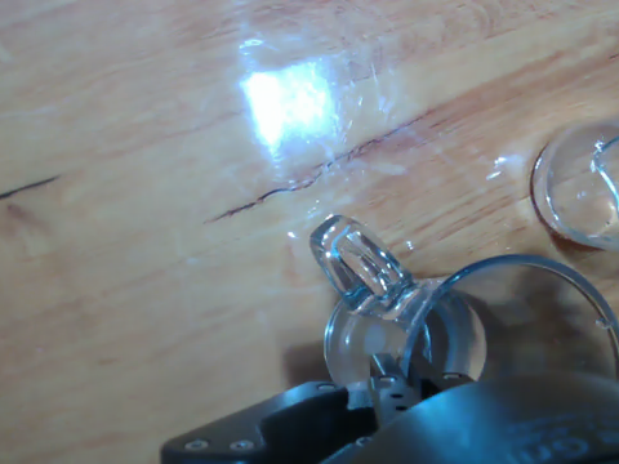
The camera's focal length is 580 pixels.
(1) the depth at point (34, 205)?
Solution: 353 millimeters.
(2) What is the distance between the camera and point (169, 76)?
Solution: 356 millimeters.
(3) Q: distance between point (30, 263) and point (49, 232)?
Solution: 22 millimeters.
